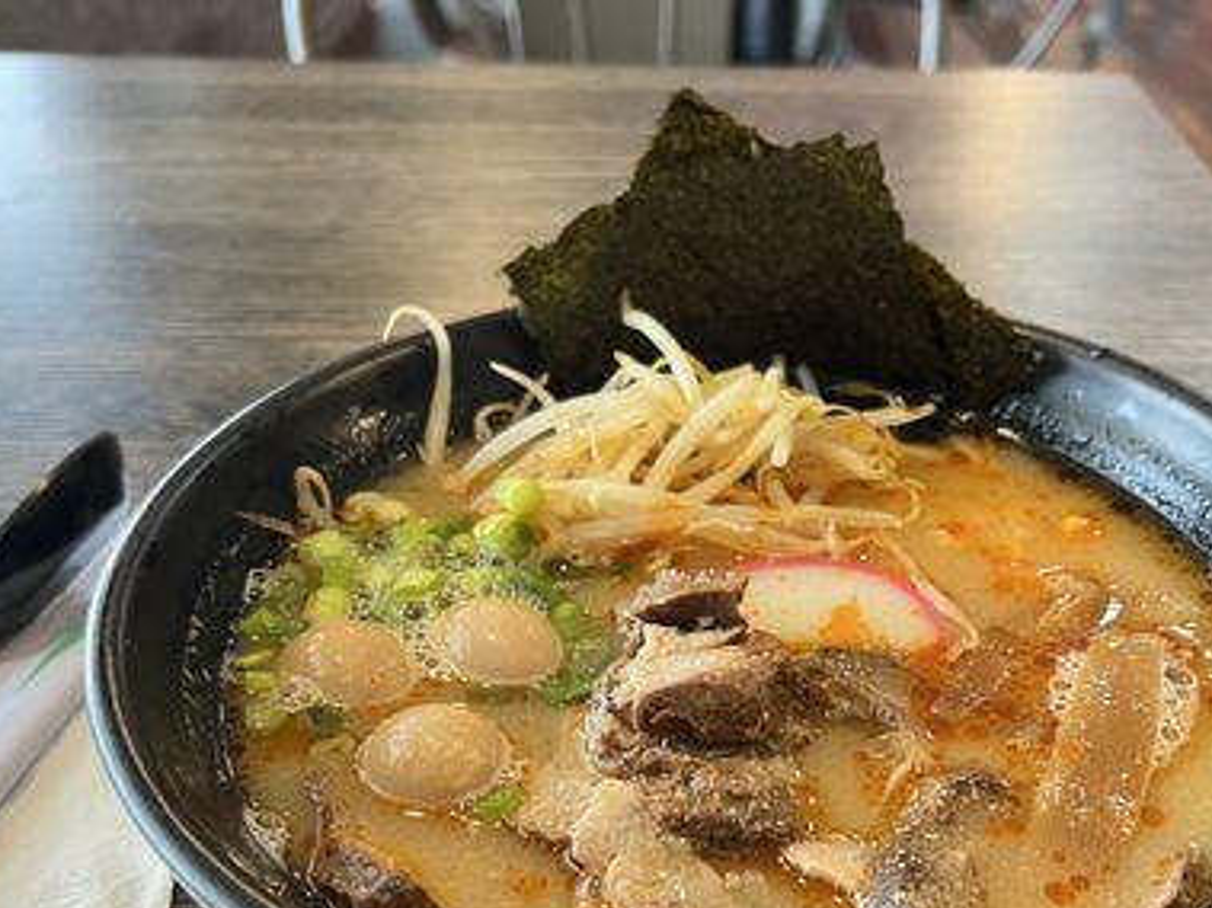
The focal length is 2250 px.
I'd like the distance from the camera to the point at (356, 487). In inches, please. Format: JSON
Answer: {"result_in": 17.1}
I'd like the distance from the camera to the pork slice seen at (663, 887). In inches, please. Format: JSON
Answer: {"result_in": 13.7}
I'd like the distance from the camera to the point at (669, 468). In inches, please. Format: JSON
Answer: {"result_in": 17.4}
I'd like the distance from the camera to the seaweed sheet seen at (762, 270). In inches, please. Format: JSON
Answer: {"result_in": 18.0}
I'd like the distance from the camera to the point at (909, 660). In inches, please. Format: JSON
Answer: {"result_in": 16.0}
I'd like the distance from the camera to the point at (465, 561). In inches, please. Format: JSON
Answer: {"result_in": 16.8}
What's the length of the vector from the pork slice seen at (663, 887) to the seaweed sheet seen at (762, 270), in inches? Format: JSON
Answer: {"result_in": 6.3}
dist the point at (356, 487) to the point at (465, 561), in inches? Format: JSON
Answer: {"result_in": 1.1}
